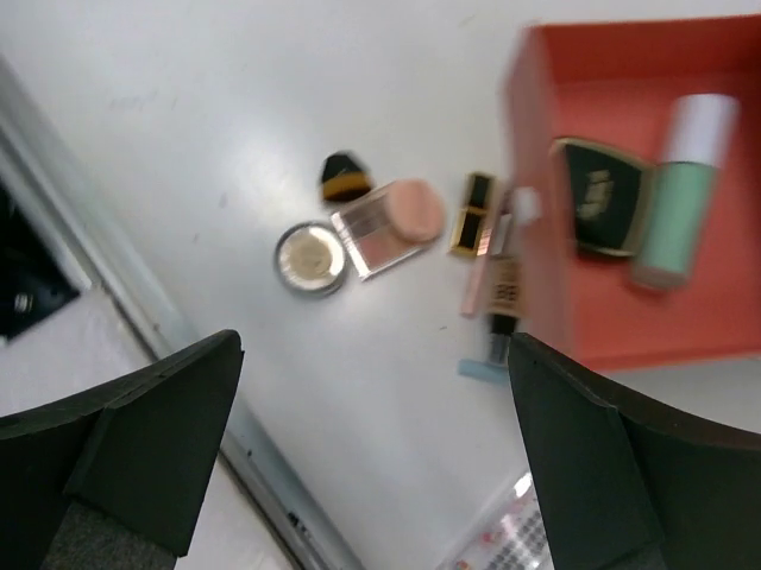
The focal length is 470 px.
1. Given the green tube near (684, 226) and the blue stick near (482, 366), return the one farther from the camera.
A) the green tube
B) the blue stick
B
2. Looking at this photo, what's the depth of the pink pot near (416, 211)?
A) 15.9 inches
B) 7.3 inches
A
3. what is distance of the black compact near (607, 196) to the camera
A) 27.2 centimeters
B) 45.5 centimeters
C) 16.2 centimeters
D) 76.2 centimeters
A
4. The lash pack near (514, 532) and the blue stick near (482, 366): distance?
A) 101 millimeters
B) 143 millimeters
B
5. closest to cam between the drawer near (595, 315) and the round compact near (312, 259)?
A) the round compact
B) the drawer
B
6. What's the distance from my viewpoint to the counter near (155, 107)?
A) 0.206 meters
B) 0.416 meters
B
